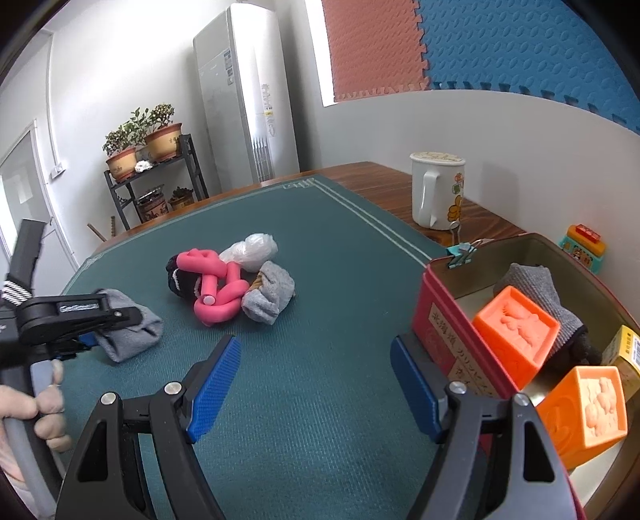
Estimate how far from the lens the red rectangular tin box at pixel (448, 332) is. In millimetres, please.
I'd estimate 133 mm.
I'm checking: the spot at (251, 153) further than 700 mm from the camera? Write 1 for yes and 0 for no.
1
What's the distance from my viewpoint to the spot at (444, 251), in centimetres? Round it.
The depth is 27 cm.
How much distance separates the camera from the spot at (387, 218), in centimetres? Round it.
That's 36 cm.
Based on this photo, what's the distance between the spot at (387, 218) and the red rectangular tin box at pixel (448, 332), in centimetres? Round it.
Roughly 26 cm.
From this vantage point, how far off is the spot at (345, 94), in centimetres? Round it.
The camera is 77 cm from the spot at (345, 94).
